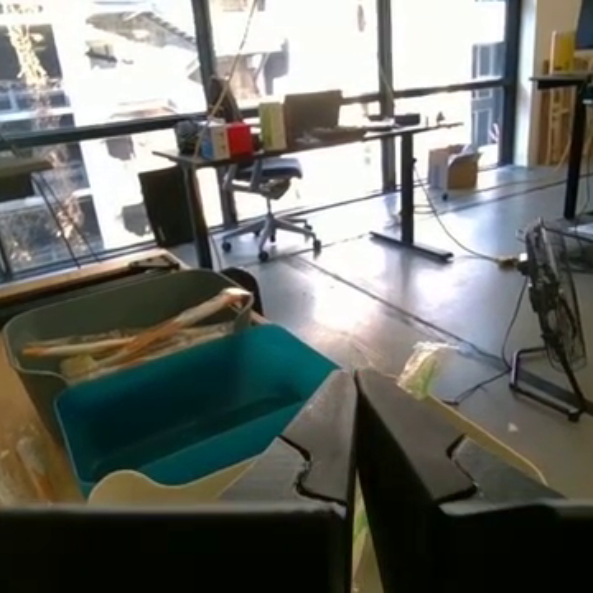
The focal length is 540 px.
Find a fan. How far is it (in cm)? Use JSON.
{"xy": [550, 282], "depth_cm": 177.3}
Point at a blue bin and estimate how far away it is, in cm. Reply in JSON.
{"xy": [173, 419], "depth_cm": 43.6}
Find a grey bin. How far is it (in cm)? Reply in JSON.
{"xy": [132, 305], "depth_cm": 54.1}
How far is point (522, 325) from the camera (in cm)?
233.9
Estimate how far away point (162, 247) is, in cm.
354.9
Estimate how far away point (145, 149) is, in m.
3.535
